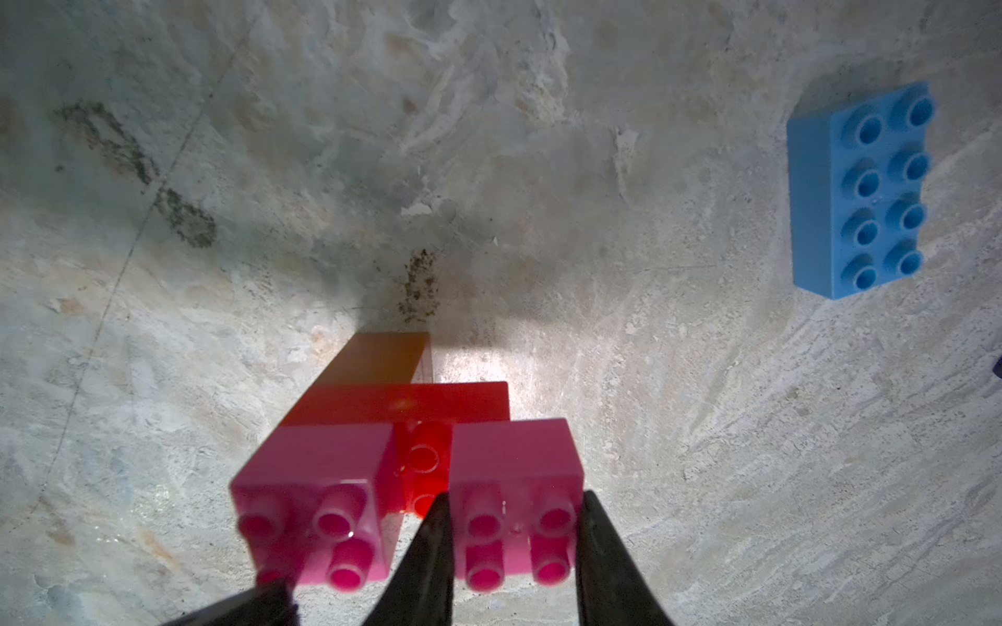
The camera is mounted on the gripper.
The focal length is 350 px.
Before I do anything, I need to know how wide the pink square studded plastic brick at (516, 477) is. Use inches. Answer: about 1.2 in
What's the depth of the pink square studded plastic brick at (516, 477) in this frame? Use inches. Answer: about 3.1 in
